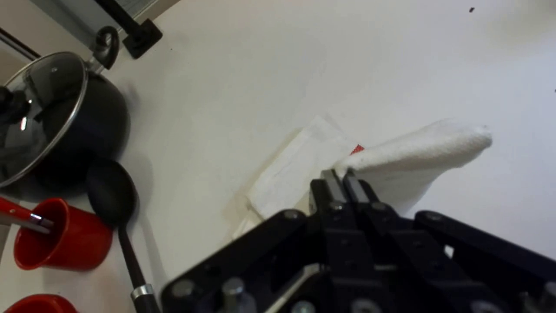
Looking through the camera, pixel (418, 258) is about 9.2 cm away.
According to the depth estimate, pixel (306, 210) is 36.9 cm from the camera.
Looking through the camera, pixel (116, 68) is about 66.2 cm away.
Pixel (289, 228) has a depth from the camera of 11.2 cm.
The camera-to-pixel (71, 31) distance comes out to 130.8 cm.
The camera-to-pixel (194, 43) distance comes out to 58.9 cm.
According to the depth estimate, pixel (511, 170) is 31.2 cm from the camera.
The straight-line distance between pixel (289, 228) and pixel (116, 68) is 67.9 cm.
